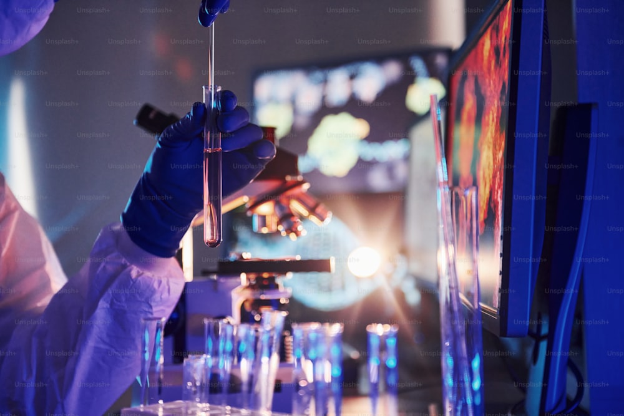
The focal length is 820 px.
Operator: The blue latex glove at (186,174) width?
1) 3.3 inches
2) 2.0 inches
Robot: 1
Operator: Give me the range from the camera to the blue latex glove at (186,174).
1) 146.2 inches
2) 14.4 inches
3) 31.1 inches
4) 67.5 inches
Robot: 3
